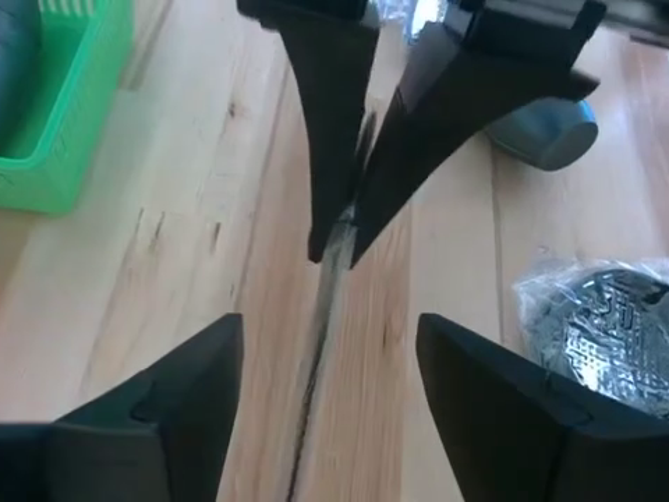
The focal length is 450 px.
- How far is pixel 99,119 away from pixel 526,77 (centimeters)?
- Straight line: 20.0 centimeters.
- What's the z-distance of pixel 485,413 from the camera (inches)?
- Its depth is about 3.1 inches.
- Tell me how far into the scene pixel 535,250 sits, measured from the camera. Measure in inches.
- 9.3 inches from the camera.
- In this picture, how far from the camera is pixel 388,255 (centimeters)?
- Depth: 22.0 centimeters.
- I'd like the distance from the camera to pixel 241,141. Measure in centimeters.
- Around 23.5 centimeters.
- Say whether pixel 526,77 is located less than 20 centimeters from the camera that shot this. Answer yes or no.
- Yes
